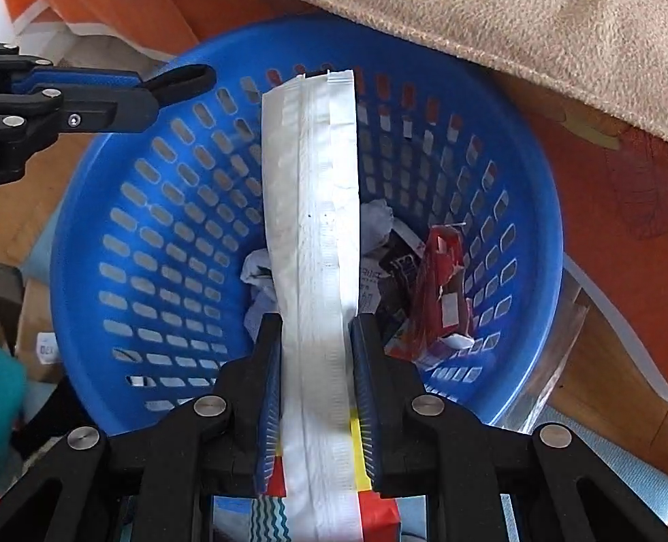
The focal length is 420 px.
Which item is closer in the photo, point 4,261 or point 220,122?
point 220,122

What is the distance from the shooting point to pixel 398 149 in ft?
0.925

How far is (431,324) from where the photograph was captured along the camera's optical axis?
0.814 ft

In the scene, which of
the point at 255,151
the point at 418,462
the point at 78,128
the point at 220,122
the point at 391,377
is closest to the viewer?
the point at 418,462

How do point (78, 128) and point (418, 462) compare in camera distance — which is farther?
point (78, 128)

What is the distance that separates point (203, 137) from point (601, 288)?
11.54 inches

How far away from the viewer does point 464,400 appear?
156mm

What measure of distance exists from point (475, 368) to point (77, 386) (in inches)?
7.18

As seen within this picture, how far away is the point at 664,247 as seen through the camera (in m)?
0.166

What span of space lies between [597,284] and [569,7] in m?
0.197

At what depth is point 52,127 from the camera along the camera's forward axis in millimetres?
103

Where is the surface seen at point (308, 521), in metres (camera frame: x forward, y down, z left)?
(0.095, 0.065, 0.006)

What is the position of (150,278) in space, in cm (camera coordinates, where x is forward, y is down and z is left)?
(26.4, 0.7, 12.3)

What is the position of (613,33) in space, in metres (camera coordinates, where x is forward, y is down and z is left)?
(0.108, -0.081, -0.103)

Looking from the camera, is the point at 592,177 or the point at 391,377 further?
the point at 592,177

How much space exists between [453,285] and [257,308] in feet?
0.698

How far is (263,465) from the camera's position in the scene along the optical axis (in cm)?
7.3

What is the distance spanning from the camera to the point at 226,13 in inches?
9.22

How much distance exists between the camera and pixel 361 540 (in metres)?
0.094

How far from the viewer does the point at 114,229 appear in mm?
227

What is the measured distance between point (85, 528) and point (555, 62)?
0.169 m

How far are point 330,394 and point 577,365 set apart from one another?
14.06 inches

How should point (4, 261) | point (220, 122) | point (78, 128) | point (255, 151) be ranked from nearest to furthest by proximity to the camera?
point (78, 128) → point (220, 122) → point (255, 151) → point (4, 261)
